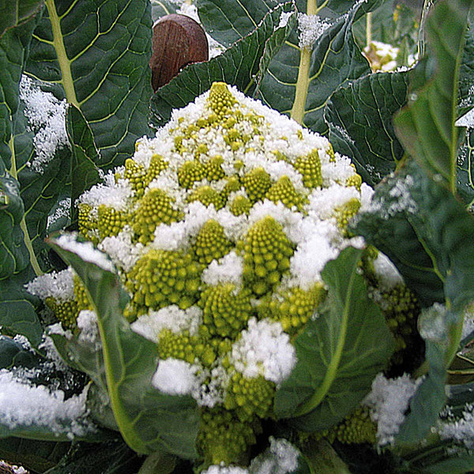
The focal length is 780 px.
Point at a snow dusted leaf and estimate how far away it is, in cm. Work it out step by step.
Pixel: (130, 363)
Endpoints: (70, 237), (173, 453)
Apparent size = √((173 - 70)² + (453 - 237)²) = 239 px
Actual size ≈ 9.8 cm
Depth = focal length × actual size / apparent size = 780 × 9.8 / 239 = 32.0 cm
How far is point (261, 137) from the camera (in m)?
0.40
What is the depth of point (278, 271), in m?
0.36
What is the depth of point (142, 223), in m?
0.37
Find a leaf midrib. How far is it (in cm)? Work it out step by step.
Pixel: (333, 359)
Endpoints: (302, 415), (354, 272)
Apparent size = √((354 - 302)² + (415 - 272)²) = 152 px
Actual size ≈ 6.4 cm
Depth = focal length × actual size / apparent size = 780 × 6.4 / 152 = 32.8 cm
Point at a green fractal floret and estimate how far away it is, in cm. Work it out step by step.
Pixel: (265, 255)
Endpoints: (260, 295), (270, 217)
Apparent size = √((270 - 260)² + (295 - 217)²) = 79 px
Actual size ≈ 3.6 cm
Depth = focal length × actual size / apparent size = 780 × 3.6 / 79 = 35.5 cm
